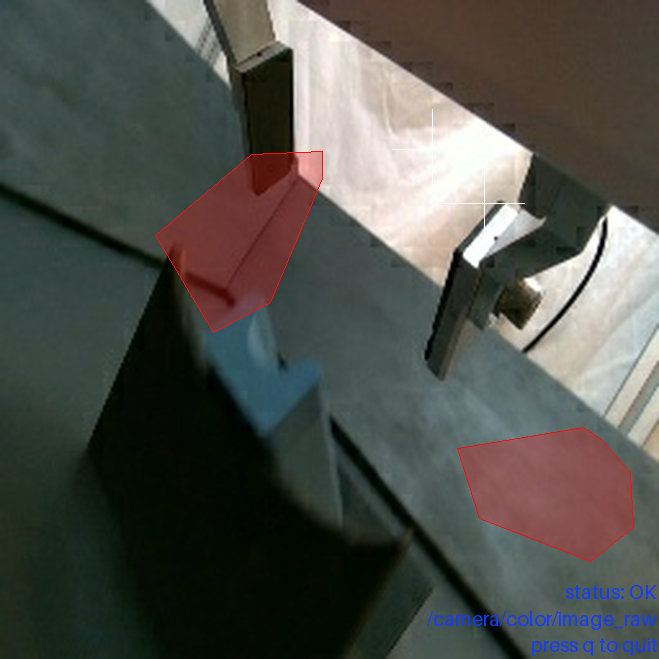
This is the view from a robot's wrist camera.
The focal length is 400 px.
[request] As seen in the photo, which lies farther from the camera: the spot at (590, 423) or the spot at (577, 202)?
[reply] The spot at (590, 423)
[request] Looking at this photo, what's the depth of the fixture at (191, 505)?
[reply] About 13.3 cm
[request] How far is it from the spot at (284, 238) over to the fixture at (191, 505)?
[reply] About 40.7 cm
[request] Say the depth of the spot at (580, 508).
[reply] About 32.1 cm
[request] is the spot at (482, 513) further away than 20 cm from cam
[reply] Yes
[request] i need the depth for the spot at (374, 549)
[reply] About 9.9 cm
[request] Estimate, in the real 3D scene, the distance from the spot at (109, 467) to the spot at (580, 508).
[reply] About 34.1 cm
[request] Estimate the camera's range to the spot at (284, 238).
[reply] About 51.7 cm
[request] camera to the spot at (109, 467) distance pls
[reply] About 15.9 cm
